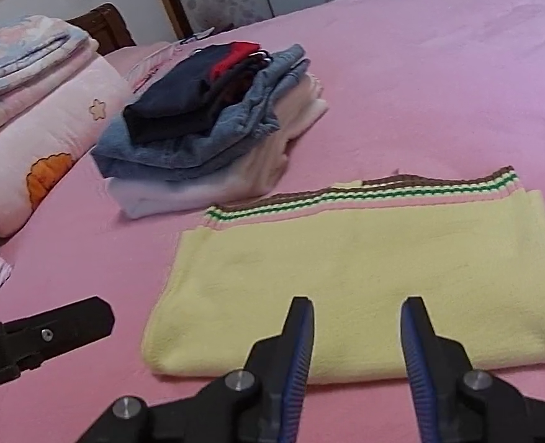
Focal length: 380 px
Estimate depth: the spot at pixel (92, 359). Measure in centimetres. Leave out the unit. 34.8
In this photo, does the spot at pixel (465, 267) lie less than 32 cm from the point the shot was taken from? Yes
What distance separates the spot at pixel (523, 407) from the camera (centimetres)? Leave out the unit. 5.7
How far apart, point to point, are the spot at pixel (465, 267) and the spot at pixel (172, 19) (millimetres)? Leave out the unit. 2584
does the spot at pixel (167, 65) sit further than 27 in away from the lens Yes
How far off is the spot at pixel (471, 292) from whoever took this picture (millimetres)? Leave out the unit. 228
